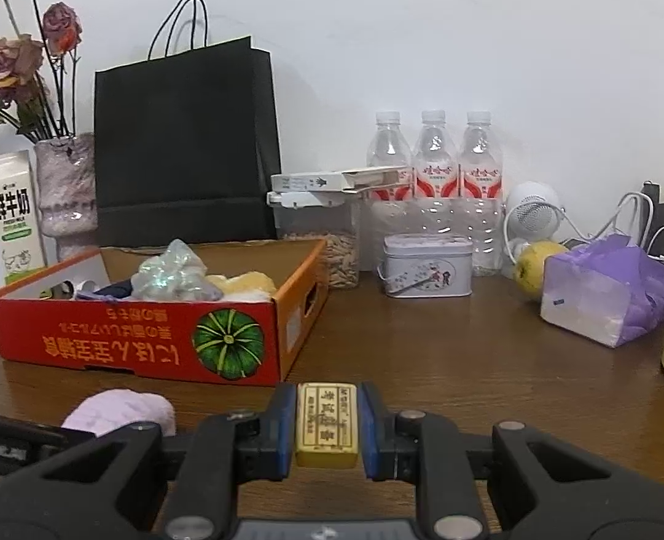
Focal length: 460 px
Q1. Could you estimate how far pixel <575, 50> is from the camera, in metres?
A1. 0.539 metres

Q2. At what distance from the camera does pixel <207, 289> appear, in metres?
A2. 0.355 metres

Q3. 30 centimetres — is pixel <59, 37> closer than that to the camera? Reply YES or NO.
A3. NO

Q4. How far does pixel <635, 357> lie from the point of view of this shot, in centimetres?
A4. 33.4 centimetres

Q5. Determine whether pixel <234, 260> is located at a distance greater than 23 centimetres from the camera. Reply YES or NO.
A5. YES

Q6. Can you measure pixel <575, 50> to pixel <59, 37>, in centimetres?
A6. 70.5 centimetres

